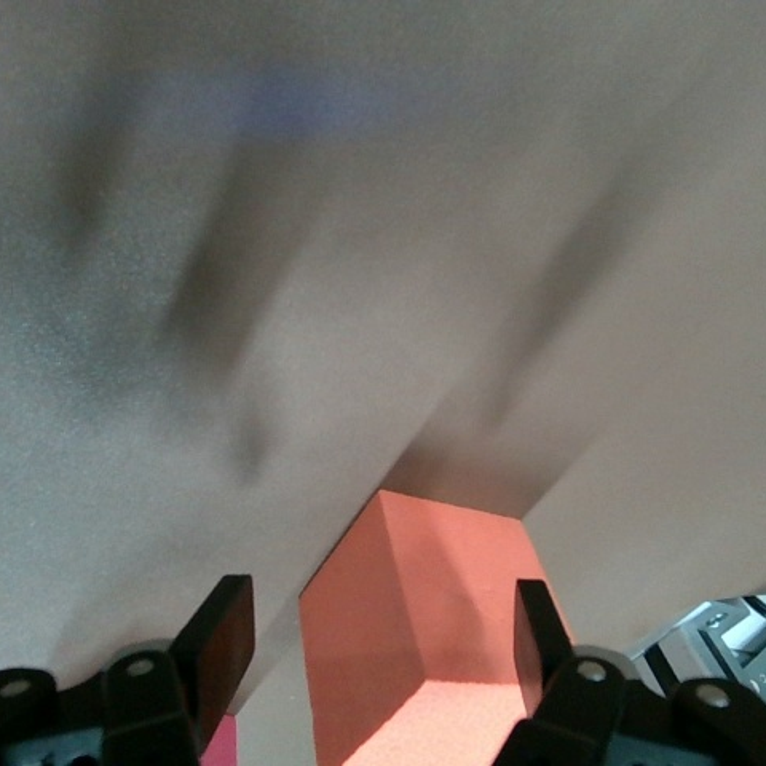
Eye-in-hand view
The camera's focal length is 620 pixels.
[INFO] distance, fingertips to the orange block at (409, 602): 0.4 inches
